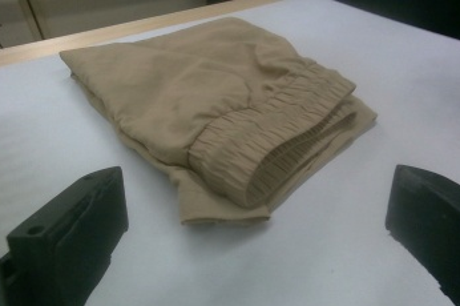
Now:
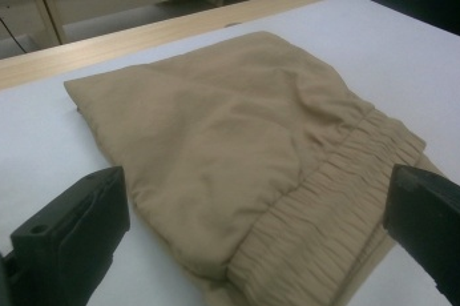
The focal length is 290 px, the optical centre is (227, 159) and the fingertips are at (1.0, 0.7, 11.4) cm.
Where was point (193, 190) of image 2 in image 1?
[165, 115]
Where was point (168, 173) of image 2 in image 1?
[146, 108]
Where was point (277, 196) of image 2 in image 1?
[228, 109]
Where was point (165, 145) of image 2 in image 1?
[144, 91]
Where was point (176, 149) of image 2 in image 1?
[153, 95]
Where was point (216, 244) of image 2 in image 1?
[179, 137]
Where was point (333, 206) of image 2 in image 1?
[273, 117]
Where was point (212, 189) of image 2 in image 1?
[179, 111]
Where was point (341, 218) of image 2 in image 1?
[278, 123]
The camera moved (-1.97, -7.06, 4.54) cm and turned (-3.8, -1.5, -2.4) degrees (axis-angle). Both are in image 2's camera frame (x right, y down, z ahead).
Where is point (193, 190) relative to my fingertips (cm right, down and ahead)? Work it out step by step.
In image 1: (165, 115)
Lens distortion: small
Corrected for the turn = (165, 115) rotated by (3.8, 1.5, 2.4) degrees = (174, 93)
Parallax in y = 93 - 190 = -97 px
Pixels from centre = 93 - 159 = -66 px
Depth = (focal length * move down - pixels from centre * move ahead) / parallax = (290 * (-7.06) - (-66) * 4.54) / (-97) = (-2047.4 - (-299.64)) / (-97) = -1747.76 / (-97) = 18.0 cm
Right of the camera = (x - centre x) * depth / focal length = (193 - 227) * 18.0 / 290 = -2.1 cm
Down from the camera = (y - centre y) * depth / focal length = (190 - 159) * 18.0 / 290 = 1.9 cm
From the fingertips = (right, down, depth) - fingertips = (-2.1, 1.9, 18.0) - (1.0, 0.7, 11.4) = (-3.1, 1.2, 6.6) cm
Is that point where the fingertips would close? no
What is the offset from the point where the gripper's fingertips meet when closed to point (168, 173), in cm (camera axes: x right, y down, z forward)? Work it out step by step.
In image 1: (146, 108)
Lens distortion: small
Corrected for the turn = (146, 108) rotated by (3.8, 1.5, 2.4) degrees = (156, 85)
Parallax in y = 85 - 173 = -88 px
Pixels from centre = 85 - 159 = -74 px
Depth = (focal length * move down - pixels from centre * move ahead) / parallax = (290 * (-7.06) - (-74) * 4.54) / (-88) = (-2047.4 - (-335.96)) / (-88) = -1711.44 / (-88) = 19.4 cm
Right of the camera = (x - centre x) * depth / focal length = (168 - 227) * 19.4 / 290 = -3.9 cm
Down from the camera = (y - centre y) * depth / focal length = (173 - 159) * 19.4 / 290 = 0.9 cm
From the fingertips = (right, down, depth) - fingertips = (-3.9, 0.9, 19.4) - (1.0, 0.7, 11.4) = (-4.9, 0.2, 8.0) cm
Is that point where the fingertips would close? no
